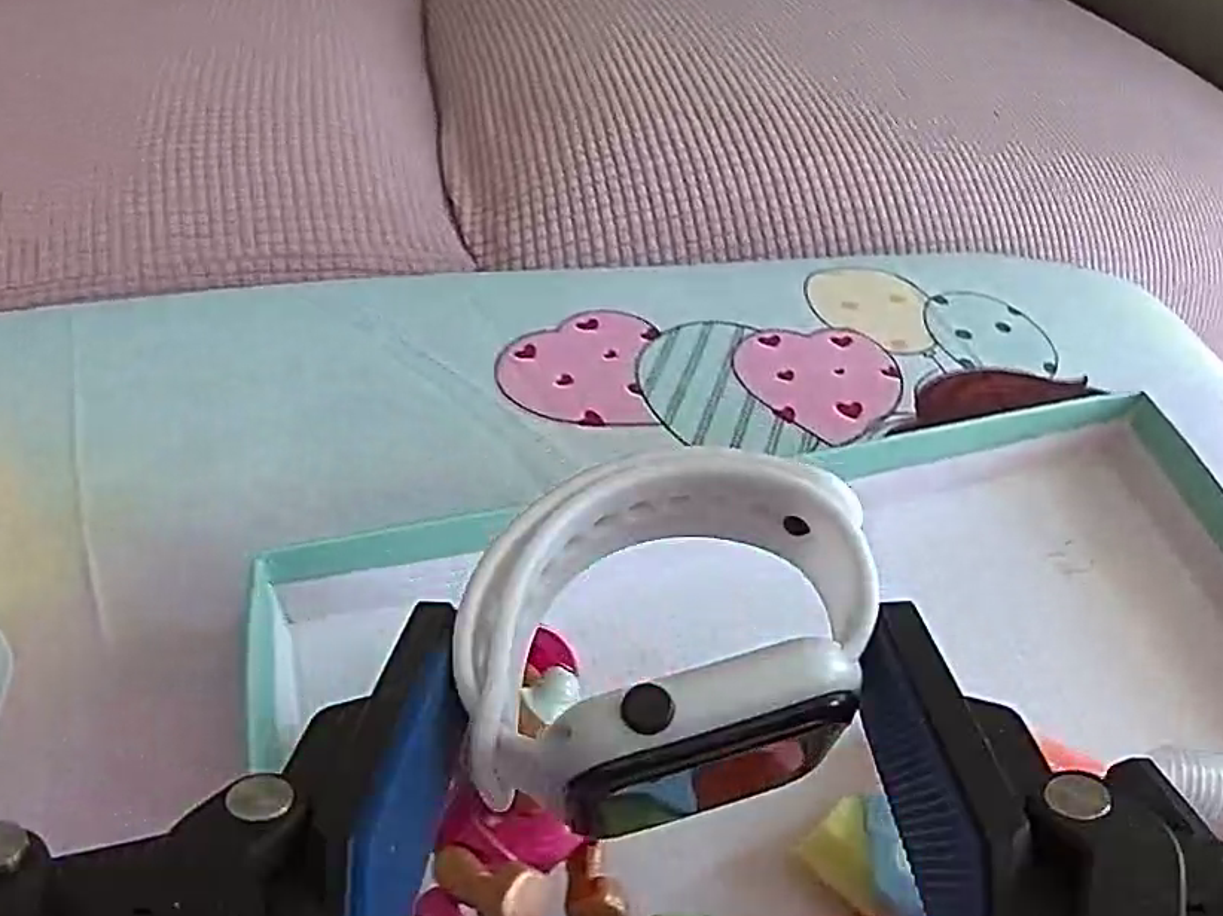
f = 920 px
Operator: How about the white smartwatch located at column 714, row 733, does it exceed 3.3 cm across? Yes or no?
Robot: yes
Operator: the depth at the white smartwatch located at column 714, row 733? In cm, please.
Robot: 9.5
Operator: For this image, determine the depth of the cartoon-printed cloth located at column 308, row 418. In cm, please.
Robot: 27.7
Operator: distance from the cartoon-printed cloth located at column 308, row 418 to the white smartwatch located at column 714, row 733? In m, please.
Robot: 0.218
